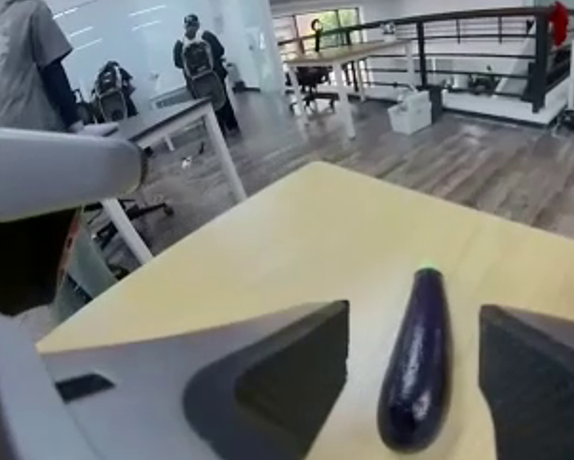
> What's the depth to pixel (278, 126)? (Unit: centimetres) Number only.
372.1
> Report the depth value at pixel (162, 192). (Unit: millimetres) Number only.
3063
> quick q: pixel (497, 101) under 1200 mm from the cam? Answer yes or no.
No.
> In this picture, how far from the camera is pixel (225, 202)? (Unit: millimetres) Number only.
2455
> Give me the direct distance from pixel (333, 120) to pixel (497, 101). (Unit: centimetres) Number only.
190.1
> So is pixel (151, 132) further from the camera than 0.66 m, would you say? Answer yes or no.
Yes.
